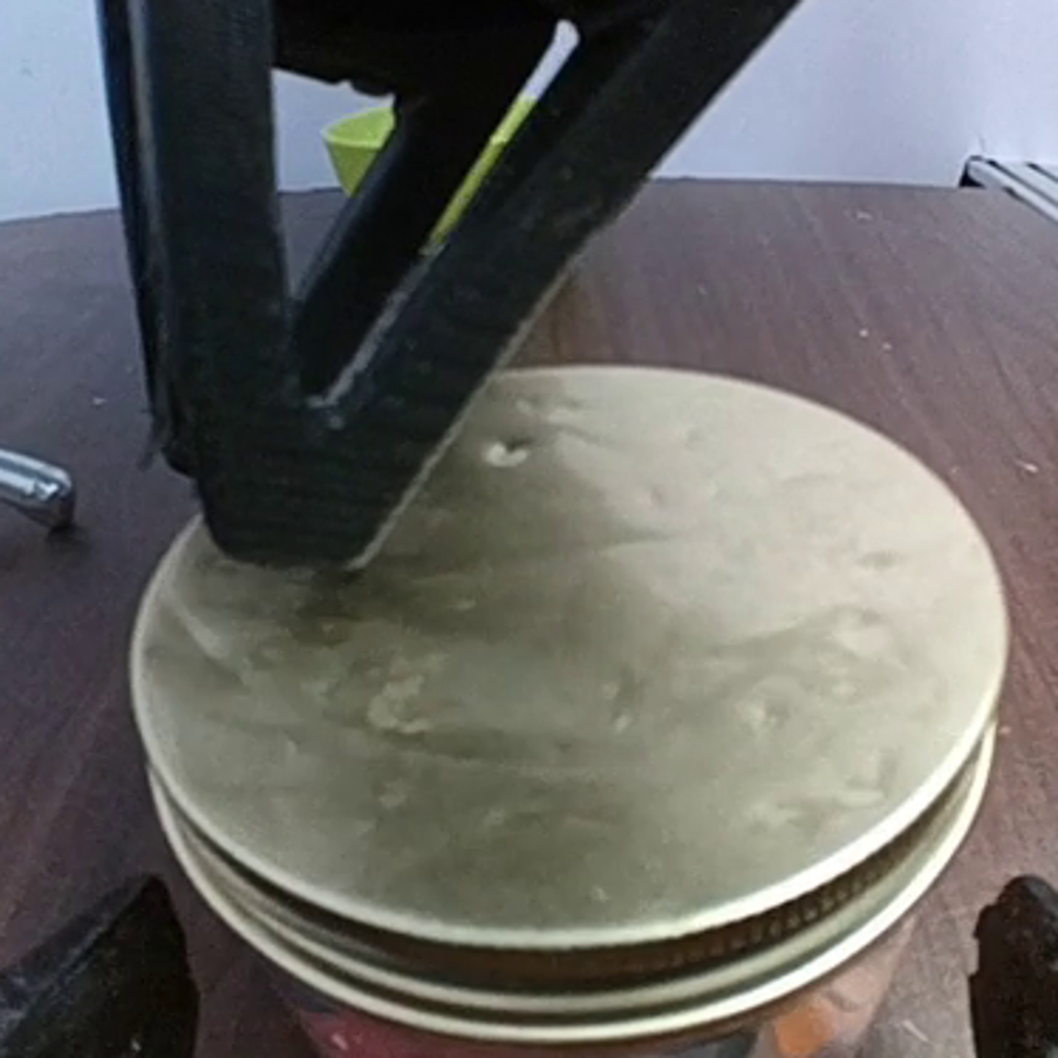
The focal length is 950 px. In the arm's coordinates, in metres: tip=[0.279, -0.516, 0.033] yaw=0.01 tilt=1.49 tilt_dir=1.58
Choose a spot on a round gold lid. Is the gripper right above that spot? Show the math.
Round gold lid: at (666, 657)
Spot straight below the gripper: (582, 945)
Error right in the picture ≈ 0.008 m
Error up in the picture ≈ 0.004 m
Picture right, in the arm's axes = (cos(yaw), sin(yaw)) = (cos(0.01), sin(0.01)) = (1.000, 0.010)
Picture up, in the arm's axes = (-sin(yaw), cos(yaw)) = (-0.010, 1.000)
Move = error right * picture right + error up * picture up = 0.008 * (1.000, 0.010) + 0.004 * (-0.010, 1.000) = (0.008, 0.004) m
New position = tip + move = (0.279, -0.516) + (0.008, 0.004) = (0.287, -0.512) m
Length of the move = sqrt(0.008^2 + 0.004^2) = 0.009 m
Lined up (within 0.02 m)? 0.009 < 0.02, so yes
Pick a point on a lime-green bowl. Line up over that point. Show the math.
Lime-green bowl: at (343, 140)
Spot straight below the gripper: (582, 945)
Error right in the picture ≈ -0.100 m
Error up in the picture ≈ 0.340 m
Picture right, in the arm's axes = (cos(yaw), sin(yaw)) = (cos(0.01), sin(0.01)) = (1.000, 0.010)
Picture up, in the arm's axes = (-sin(yaw), cos(yaw)) = (-0.010, 1.000)
Move = error right * picture right + error up * picture up = -0.100 * (1.000, 0.010) + 0.340 * (-0.010, 1.000) = (-0.103, 0.339) m
New position = tip + move = (0.279, -0.516) + (-0.103, 0.339) = (0.176, -0.177) m
Length of the move = sqrt((-0.103)^2 + 0.339^2) = 0.354 m
Lined up before moving (within 0.02 m)? 0.354 >= 0.02, so no
